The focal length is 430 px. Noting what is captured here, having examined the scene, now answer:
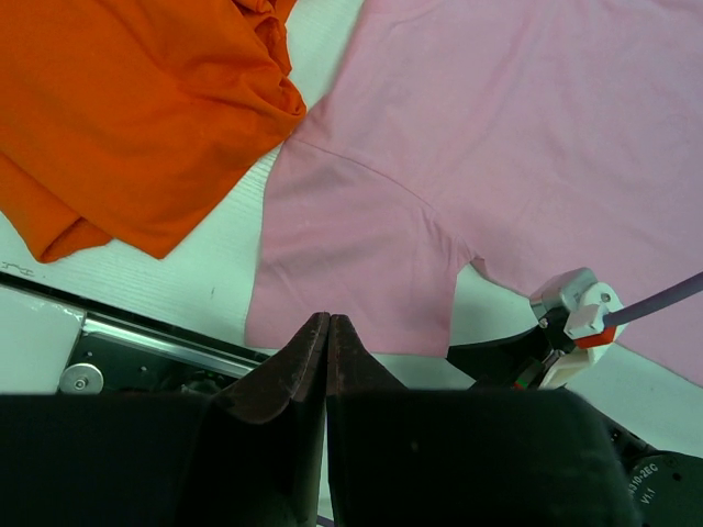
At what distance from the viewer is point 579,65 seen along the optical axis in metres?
0.410

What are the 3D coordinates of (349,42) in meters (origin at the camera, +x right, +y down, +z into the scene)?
(0.002, -0.180, 0.337)

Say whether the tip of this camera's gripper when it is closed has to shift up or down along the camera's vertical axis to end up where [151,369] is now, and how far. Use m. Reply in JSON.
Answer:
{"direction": "down", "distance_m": 0.061}

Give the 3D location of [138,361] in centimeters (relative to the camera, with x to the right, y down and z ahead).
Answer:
(-16.3, 7.1, 33.3)

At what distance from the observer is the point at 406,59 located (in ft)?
1.173

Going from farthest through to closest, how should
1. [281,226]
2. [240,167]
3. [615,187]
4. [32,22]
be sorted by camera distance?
1. [615,187]
2. [281,226]
3. [240,167]
4. [32,22]

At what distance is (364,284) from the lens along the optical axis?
0.379 m

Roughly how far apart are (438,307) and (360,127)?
6.94 inches

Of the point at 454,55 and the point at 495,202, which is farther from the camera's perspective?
the point at 495,202

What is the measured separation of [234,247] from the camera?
0.345 meters

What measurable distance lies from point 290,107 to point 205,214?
104 mm

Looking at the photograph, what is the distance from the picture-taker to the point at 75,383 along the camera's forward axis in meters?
0.322

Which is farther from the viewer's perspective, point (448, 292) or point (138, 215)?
point (448, 292)

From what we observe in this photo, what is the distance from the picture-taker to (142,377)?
0.335 metres

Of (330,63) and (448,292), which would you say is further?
(448,292)

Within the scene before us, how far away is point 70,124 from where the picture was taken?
10.46 inches

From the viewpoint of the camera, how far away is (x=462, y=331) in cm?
41.2

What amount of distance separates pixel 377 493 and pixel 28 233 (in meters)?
0.337

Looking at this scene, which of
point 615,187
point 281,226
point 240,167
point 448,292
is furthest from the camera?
point 615,187

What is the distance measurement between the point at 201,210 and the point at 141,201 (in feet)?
0.147

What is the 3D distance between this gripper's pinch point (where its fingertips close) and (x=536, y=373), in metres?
0.189

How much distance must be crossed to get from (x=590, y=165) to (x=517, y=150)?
0.087 metres

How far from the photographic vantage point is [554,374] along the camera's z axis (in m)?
0.270

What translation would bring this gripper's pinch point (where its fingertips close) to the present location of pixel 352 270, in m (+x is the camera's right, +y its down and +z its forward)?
(0.010, -0.017, 0.225)

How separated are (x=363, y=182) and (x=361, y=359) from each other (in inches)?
11.23

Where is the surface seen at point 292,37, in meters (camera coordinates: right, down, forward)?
(-0.043, -0.184, 0.337)

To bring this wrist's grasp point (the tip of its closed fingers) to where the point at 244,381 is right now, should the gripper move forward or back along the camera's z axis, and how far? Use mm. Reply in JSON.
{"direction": "back", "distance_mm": 63}
